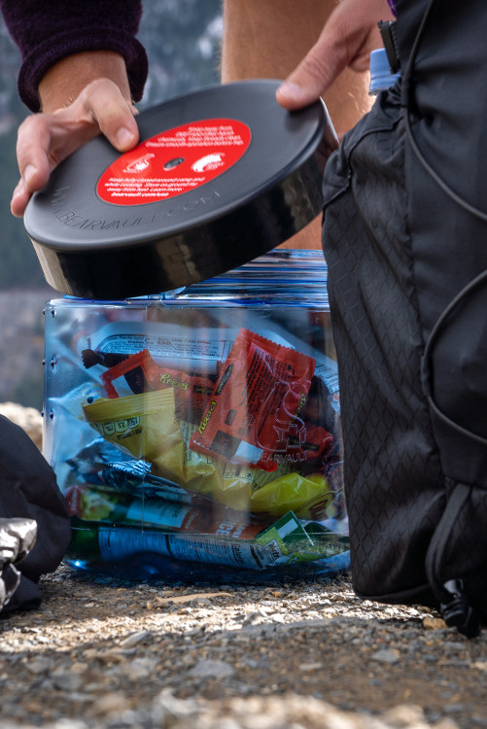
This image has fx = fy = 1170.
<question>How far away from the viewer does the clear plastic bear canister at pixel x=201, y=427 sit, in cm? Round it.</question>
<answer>76</answer>
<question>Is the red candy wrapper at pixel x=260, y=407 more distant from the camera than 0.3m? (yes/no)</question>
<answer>Yes</answer>
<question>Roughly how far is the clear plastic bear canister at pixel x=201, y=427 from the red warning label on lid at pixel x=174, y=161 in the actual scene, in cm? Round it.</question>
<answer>18</answer>
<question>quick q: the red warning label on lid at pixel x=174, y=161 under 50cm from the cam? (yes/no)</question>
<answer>No</answer>
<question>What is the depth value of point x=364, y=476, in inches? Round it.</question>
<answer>26</answer>
